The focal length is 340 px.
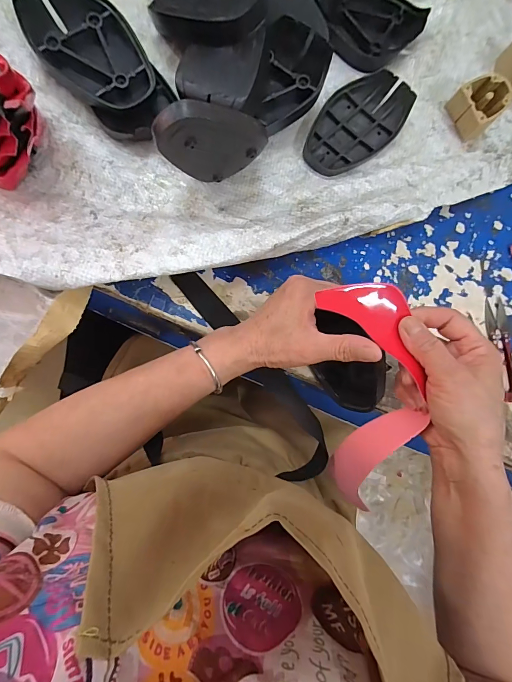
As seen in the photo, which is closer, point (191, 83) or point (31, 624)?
point (31, 624)

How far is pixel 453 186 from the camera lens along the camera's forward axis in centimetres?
37.5

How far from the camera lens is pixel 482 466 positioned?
0.782 feet

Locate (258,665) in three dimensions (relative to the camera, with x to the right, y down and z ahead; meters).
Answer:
(0.001, 0.165, 0.173)

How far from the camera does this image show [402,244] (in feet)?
1.250

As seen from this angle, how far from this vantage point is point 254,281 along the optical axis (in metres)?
0.355

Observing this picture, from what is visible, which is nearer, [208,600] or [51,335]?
[208,600]

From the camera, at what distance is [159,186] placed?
332 mm

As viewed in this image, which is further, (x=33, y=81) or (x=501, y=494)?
(x=33, y=81)

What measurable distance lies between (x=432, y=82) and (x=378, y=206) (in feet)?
0.611

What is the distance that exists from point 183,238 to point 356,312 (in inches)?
6.52

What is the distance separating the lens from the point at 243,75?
0.304 metres

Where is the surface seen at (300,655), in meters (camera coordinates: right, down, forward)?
(0.023, 0.161, 0.174)

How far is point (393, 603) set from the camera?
0.754ft

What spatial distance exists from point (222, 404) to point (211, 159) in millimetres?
312

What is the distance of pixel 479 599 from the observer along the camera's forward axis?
10.34 inches

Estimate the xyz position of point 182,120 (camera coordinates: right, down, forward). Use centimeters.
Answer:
(-5.3, -15.8, 24.3)

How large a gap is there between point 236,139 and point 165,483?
27.6 cm

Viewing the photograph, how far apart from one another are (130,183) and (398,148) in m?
0.293

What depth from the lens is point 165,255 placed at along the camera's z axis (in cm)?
29.9

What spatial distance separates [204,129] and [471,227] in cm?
32.1

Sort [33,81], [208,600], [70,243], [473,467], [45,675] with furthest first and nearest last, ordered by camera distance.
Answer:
[33,81], [70,243], [473,467], [208,600], [45,675]

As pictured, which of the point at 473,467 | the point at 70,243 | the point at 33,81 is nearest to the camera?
the point at 473,467
